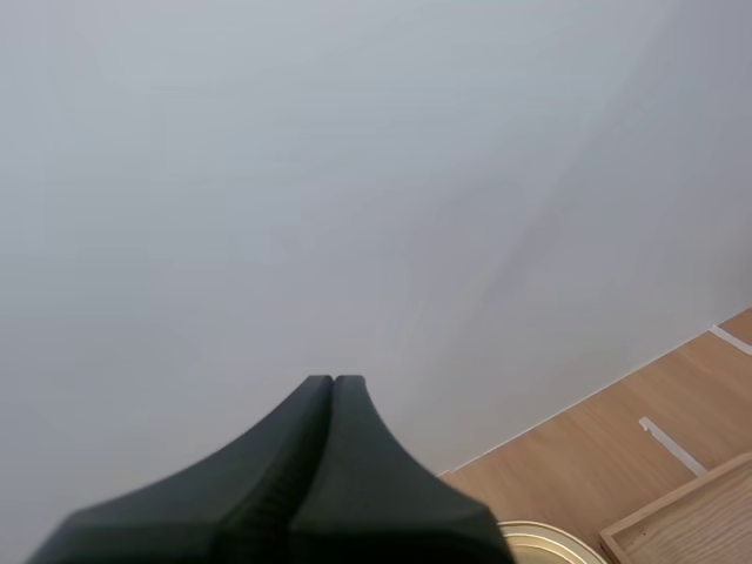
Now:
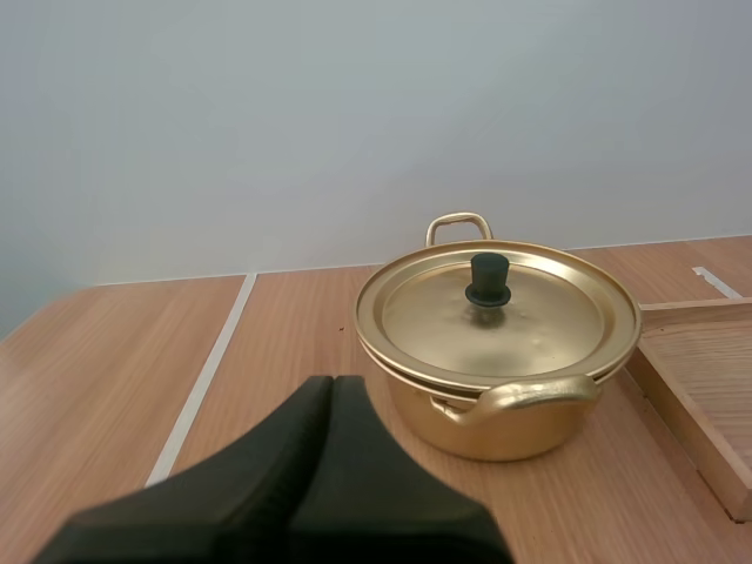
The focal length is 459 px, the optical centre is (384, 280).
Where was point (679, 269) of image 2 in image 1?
[630, 426]
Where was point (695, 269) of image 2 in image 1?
[641, 422]
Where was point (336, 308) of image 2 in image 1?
out of view
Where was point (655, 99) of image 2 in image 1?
[564, 315]
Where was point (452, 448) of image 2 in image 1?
out of view
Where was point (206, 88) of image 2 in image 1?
hidden
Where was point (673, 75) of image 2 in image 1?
[571, 296]
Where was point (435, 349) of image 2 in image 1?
out of view
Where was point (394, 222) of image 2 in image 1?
hidden
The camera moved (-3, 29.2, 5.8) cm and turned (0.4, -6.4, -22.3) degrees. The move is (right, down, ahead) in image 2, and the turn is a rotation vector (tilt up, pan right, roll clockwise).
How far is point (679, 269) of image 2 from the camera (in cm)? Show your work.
In image 1: (630, 426)
Lens distortion: small
Corrected for the turn = (630, 426) rotated by (-0.4, 6.4, 22.3) degrees = (618, 537)
Shift in y = 537 − 269 = 268 px
Pixels from centre = 537 − 280 = 257 px
Depth = (focal length × move down − pixels from centre × move ahead) ÷ shift = (459 × 29.2 − 257 × 5.8) ÷ 268 = (13402.8 − 1490.6) ÷ 268 = 11912.2 ÷ 268 = 44.4 cm
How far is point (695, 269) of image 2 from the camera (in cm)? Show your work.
In image 1: (641, 422)
Lens distortion: small
Corrected for the turn = (641, 422) rotated by (-0.4, 6.4, 22.3) degrees = (631, 538)
Shift in y = 538 − 269 = 269 px
Pixels from centre = 538 − 280 = 258 px
Depth = (focal length × move down − pixels from centre × move ahead) ÷ shift = (459 × 29.2 − 258 × 5.8) ÷ 269 = (13402.8 − 1496.4) ÷ 269 = 11906.4 ÷ 269 = 44.3 cm
